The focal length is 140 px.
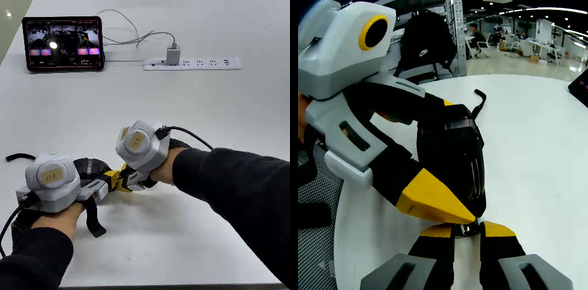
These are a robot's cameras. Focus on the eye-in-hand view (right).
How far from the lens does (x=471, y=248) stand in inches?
3.98

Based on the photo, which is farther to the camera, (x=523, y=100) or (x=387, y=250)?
(x=523, y=100)

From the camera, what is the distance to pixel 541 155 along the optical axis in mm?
152

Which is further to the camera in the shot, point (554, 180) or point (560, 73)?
point (560, 73)

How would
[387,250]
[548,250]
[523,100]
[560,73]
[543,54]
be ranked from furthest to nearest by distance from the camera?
[543,54] > [560,73] > [523,100] > [387,250] > [548,250]

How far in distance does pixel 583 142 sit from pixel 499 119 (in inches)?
6.33

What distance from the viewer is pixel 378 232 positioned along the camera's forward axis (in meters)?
0.128

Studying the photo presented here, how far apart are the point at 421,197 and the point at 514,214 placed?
102mm

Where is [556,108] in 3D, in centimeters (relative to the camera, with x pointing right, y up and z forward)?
(23.8, 8.6, 21.8)

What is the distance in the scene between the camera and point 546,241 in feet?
0.271

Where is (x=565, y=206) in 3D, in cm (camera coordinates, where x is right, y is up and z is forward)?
(13.3, -6.9, 9.9)

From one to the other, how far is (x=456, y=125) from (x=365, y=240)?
0.168 metres

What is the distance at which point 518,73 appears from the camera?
2039 mm

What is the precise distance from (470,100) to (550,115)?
164 millimetres

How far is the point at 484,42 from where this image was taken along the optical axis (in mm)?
2737

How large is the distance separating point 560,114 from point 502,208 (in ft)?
0.772

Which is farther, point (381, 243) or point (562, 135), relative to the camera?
point (562, 135)

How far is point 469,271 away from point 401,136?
219 mm

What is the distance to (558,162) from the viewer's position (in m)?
0.138

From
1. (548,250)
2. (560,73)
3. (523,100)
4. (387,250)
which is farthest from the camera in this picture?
(560,73)

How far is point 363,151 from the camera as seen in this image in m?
0.070

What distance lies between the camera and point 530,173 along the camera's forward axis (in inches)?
5.48

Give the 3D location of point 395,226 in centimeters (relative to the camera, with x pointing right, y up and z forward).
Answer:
(-5.7, -8.9, 13.2)
